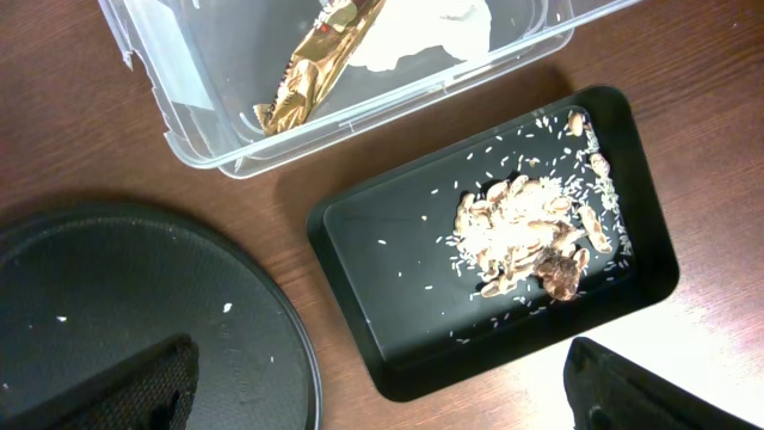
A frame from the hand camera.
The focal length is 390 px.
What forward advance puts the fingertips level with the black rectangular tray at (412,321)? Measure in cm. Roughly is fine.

Something like 21 centimetres.

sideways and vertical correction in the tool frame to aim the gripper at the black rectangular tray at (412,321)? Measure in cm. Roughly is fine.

Move 3 centimetres to the right and 17 centimetres down.

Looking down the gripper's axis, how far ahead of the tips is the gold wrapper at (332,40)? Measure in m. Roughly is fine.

0.23 metres more.

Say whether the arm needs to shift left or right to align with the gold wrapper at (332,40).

The answer is left.

